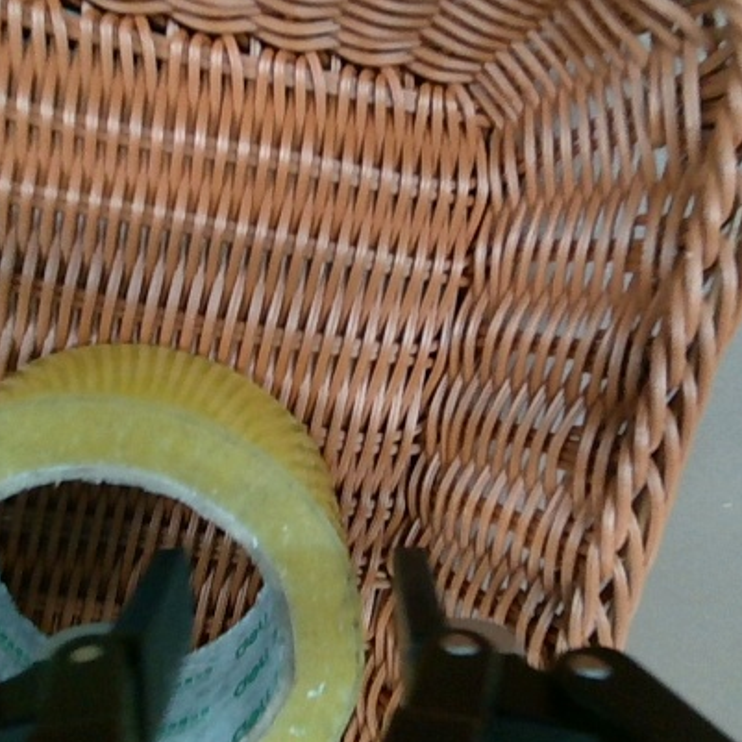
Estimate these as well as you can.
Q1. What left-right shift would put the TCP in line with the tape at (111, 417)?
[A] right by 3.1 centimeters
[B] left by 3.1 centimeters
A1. B

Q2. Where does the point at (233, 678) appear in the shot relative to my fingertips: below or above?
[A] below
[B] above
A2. A

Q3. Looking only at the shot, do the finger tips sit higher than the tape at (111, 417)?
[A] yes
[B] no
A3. B

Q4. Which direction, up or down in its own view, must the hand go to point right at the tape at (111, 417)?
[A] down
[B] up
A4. B

